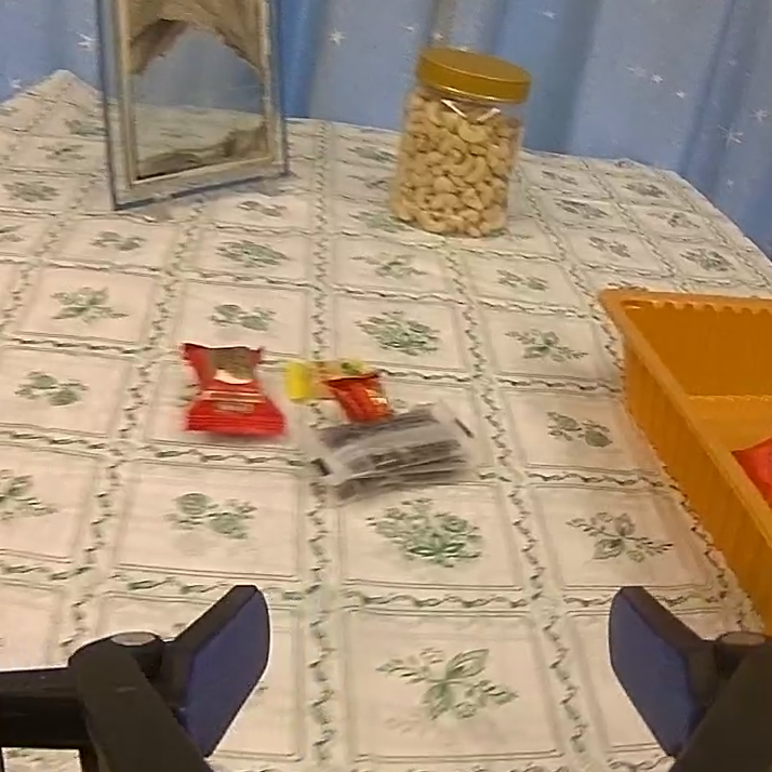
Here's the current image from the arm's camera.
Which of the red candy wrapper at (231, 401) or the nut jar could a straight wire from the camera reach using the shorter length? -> the red candy wrapper
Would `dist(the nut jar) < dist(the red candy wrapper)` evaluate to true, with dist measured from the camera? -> no
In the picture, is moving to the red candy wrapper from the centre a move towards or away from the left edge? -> towards
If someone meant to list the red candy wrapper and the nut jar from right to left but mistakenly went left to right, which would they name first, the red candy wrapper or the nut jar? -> the red candy wrapper
